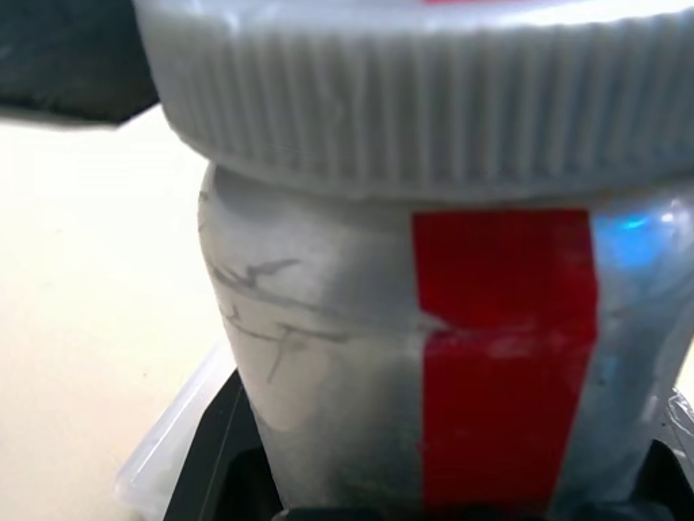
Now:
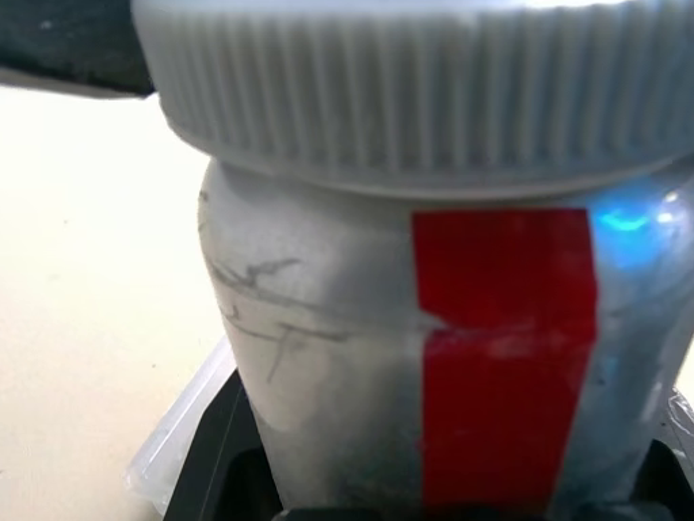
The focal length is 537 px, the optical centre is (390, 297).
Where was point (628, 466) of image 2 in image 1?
on the gripper
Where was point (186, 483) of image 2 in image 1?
on the gripper
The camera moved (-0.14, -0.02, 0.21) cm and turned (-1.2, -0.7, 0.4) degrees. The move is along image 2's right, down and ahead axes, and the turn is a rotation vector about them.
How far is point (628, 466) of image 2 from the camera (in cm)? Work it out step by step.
Same point in image 1: it moves with the camera, so can't triangulate
Depth by eye ≈ 7.2 cm
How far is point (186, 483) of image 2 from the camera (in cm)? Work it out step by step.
Same point in image 1: it moves with the camera, so can't triangulate
Depth by eye ≈ 7.8 cm
